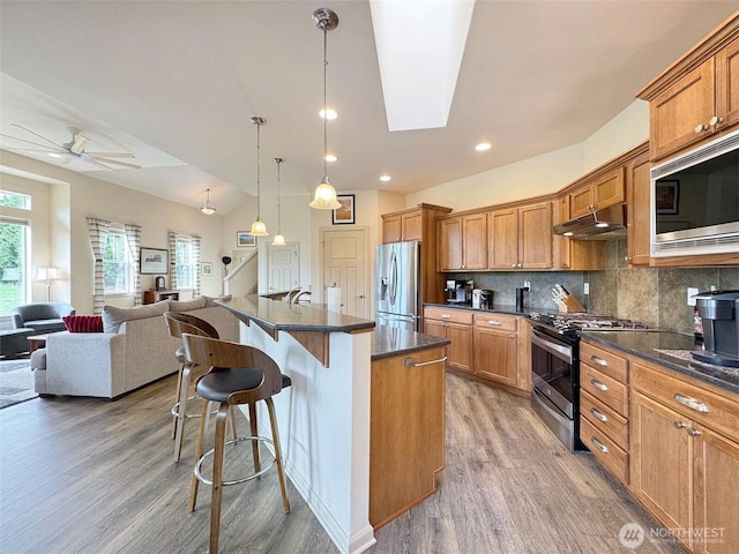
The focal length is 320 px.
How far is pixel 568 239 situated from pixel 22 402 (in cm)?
572

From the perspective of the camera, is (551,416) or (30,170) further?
(30,170)

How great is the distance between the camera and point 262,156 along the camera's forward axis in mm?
4133

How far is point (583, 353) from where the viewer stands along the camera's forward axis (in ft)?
7.42

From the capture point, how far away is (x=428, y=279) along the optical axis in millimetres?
4625

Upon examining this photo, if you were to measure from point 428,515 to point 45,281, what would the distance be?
25.1ft

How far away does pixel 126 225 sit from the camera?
7051 millimetres

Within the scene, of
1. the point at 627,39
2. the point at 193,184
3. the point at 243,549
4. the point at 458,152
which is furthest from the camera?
the point at 193,184

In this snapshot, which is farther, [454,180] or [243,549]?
[454,180]

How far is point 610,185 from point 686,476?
199cm

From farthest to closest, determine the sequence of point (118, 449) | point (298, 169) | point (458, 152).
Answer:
point (298, 169), point (458, 152), point (118, 449)

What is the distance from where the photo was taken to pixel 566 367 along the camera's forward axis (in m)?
2.44

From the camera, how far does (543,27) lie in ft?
5.95

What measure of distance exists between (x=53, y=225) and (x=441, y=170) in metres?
7.15

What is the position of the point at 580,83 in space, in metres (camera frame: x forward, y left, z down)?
(2.38, -1.57, -1.44)

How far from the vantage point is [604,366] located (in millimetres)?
1996

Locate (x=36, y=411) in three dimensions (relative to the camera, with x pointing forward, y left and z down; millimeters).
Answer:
(2994, 3129, 1263)

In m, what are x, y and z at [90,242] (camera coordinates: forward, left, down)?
(6.31, 5.52, -0.67)

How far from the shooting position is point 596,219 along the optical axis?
243 centimetres

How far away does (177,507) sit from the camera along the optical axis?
1.76 meters

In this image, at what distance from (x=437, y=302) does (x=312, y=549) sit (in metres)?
3.60

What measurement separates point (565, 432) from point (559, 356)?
22.3 inches

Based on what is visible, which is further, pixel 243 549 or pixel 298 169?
pixel 298 169
